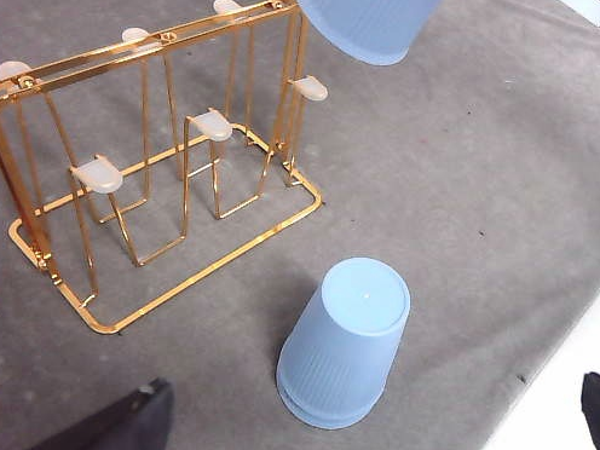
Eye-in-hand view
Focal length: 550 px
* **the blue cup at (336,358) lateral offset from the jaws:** 2.8 cm left
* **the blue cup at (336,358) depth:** 34.5 cm
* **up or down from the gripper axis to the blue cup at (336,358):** down
